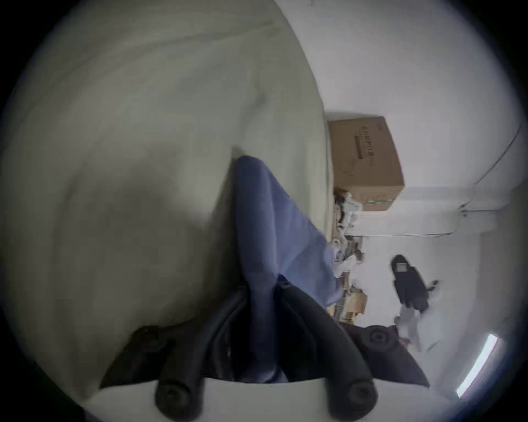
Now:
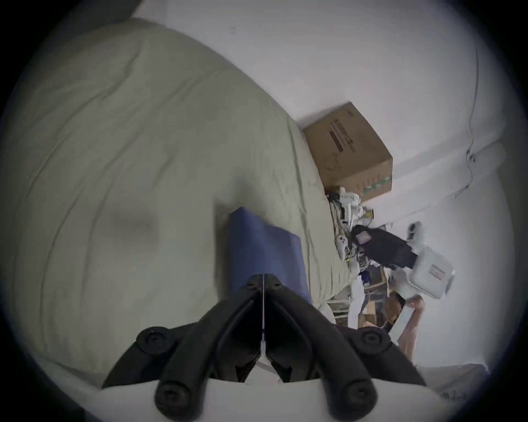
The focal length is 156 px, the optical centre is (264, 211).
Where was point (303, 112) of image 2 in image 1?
[337, 108]
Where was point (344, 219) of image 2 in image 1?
[341, 223]
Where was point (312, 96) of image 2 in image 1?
[353, 96]
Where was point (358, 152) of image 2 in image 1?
[375, 167]
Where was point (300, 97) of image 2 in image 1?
[341, 92]
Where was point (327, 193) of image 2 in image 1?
[334, 193]
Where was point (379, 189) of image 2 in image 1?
[378, 206]
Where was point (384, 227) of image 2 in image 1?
[360, 238]
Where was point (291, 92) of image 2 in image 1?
[335, 84]
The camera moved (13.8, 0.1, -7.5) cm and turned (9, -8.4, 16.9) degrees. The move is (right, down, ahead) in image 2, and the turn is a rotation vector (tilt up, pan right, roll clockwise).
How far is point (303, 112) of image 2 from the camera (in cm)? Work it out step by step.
Same point in image 1: (337, 108)
Lens distortion: too large to triangulate
Estimated depth ≈ 103.9 cm
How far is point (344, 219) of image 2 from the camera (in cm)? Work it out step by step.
Same point in image 1: (341, 223)
Lens distortion: too large to triangulate
Estimated depth ≈ 87.9 cm
